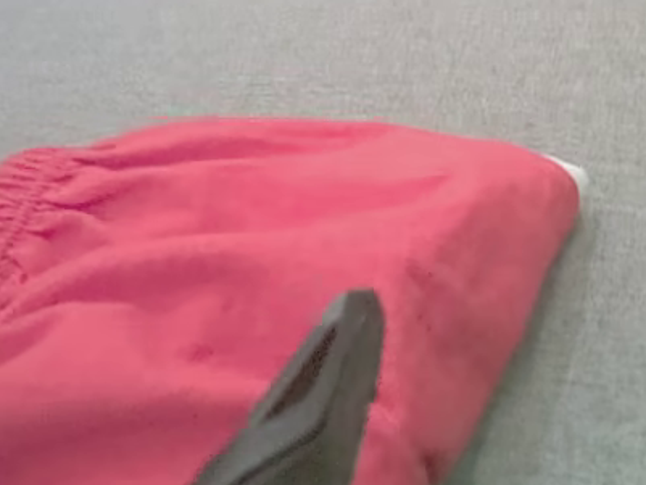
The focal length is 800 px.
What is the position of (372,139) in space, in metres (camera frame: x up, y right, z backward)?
(0.026, 0.013, -0.205)

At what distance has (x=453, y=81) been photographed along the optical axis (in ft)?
0.873

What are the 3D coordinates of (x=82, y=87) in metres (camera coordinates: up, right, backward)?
(0.058, -0.086, -0.326)

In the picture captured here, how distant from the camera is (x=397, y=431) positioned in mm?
146

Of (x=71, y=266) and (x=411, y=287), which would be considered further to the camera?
(x=71, y=266)

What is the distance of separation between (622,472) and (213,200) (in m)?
0.113

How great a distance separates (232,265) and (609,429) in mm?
88

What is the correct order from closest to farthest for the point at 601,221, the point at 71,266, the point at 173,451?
the point at 173,451 → the point at 71,266 → the point at 601,221

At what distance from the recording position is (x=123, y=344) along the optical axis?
0.160 meters

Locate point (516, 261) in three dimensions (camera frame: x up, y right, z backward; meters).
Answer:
(-0.004, 0.044, -0.178)

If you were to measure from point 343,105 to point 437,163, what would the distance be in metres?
0.087

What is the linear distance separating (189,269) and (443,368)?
5.5cm

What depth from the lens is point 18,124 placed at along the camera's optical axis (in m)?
0.319

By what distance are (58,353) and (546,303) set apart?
107 millimetres

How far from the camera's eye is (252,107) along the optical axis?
0.285m

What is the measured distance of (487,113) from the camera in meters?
0.248

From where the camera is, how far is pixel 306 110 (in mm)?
274

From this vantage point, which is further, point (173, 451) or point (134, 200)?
point (134, 200)

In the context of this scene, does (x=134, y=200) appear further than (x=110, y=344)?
Yes

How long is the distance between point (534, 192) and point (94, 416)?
0.103 metres

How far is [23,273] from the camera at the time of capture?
0.203 m

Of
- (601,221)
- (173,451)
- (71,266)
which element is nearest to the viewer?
(173,451)

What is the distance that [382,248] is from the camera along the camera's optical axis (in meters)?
0.166
